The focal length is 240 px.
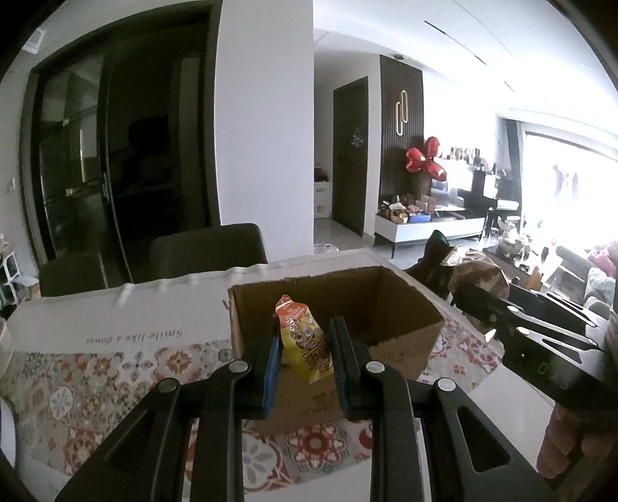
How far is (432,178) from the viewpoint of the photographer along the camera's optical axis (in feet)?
8.30

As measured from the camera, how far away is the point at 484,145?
108.41 inches

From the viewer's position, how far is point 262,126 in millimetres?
1191

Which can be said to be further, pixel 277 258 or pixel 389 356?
pixel 277 258

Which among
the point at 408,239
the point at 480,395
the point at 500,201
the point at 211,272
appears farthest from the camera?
the point at 500,201

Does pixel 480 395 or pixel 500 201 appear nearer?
pixel 480 395

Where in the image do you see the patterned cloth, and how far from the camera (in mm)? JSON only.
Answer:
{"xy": [115, 370], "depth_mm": 301}

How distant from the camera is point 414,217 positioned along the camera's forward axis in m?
2.33

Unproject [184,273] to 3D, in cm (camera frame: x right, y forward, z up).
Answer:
(-36.6, 64.8, -3.3)

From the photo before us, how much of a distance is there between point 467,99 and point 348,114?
2.00 metres

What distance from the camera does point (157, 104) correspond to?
103.6 cm

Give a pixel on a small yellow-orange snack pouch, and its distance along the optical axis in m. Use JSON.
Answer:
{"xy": [304, 341], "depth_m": 0.106}

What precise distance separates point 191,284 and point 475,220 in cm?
362.3

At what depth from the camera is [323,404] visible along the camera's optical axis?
0.774 ft

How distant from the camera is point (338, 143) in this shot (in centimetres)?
322.7

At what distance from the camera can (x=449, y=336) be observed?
1.329ft

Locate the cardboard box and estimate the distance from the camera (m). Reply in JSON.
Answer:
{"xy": [390, 309], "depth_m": 0.348}

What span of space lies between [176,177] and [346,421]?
5.147ft

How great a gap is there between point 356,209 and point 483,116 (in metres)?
2.91

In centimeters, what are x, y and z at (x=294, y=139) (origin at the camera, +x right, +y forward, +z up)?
(-6.8, 129.2, 73.9)
